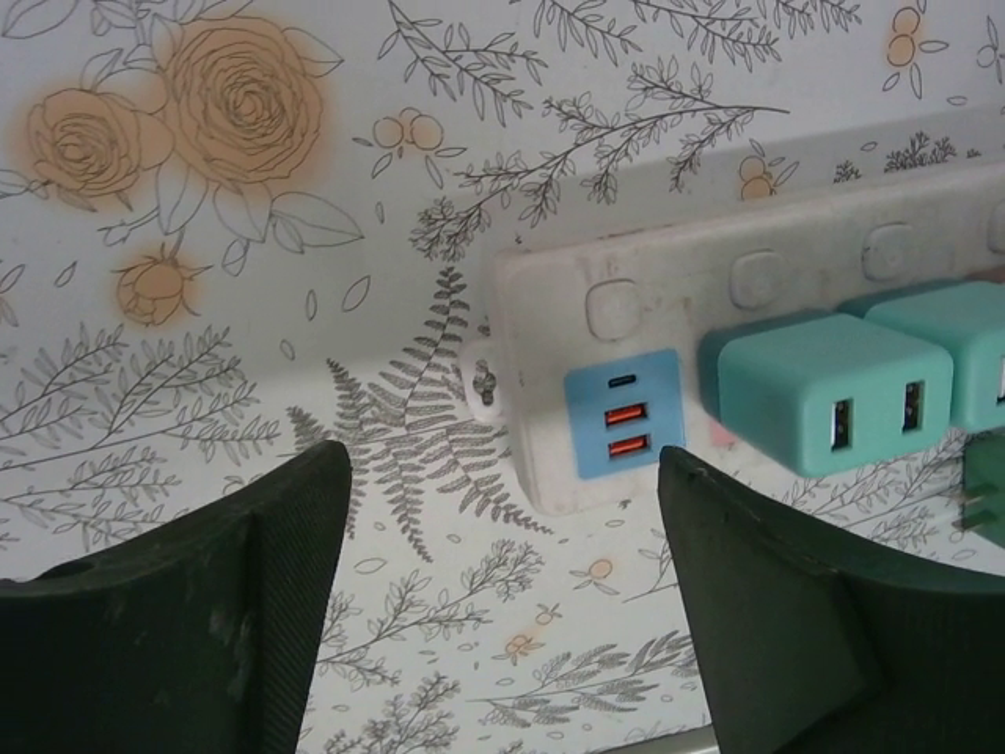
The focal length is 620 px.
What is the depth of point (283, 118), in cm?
16.5
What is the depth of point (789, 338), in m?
0.153
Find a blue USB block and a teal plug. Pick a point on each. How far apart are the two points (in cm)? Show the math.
Blue USB block: pixel (625, 407), depth ~ 17.7 cm
Teal plug: pixel (961, 318), depth ~ 14.6 cm
Difference in the image plane ~ 7.8 cm
Depth difference = 17.7 - 14.6 = 3.1 cm
Straight-line distance = sqrt(difference in the image plane**2 + depth difference**2) = sqrt(7.8**2 + 3.1**2) = 8.4 cm
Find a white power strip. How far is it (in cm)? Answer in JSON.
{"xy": [608, 299], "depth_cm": 16.4}
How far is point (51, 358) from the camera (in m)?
0.172
